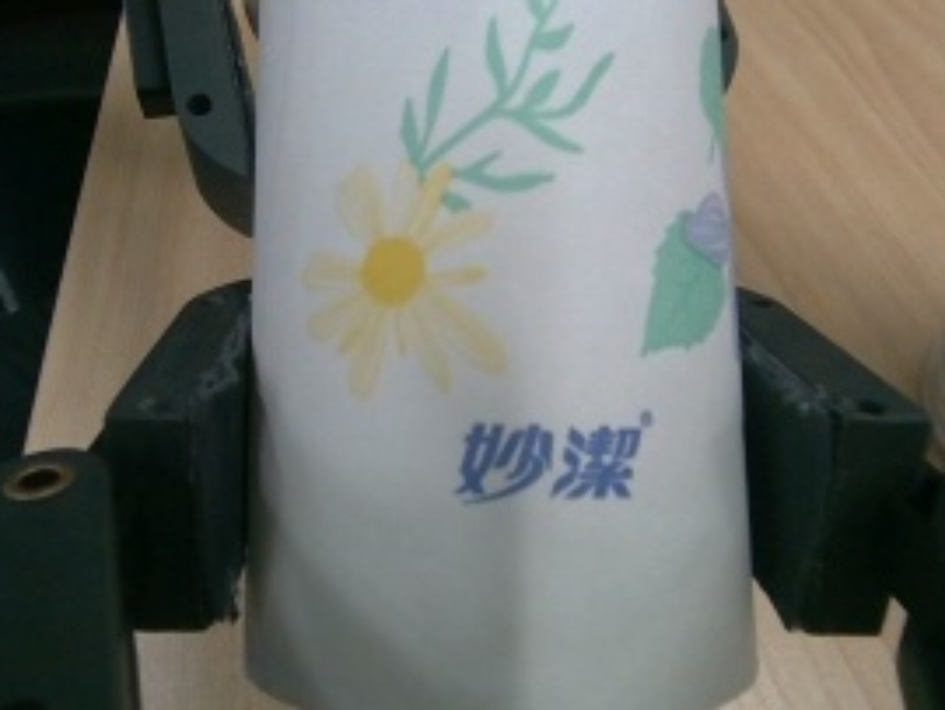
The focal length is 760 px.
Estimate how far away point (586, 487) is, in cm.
6.8
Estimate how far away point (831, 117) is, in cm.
29.1
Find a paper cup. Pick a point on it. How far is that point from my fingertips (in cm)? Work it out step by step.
Where the fingertips would meet: pixel (468, 333), depth: about 11.2 cm
Paper cup: pixel (498, 540), depth: about 6.8 cm
Ahead = object depth - fingertip depth = 6.8 - 11.2 = -4.4 cm
Right of the fingertips: about -0.1 cm
Down from the fingertips: about 1.6 cm
Distance = sqrt(ahead^2 + right^2 + down^2) = sqrt((-4.4)^2 + (-0.1)^2 + 1.6^2) = 4.7 cm
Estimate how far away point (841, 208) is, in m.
0.256
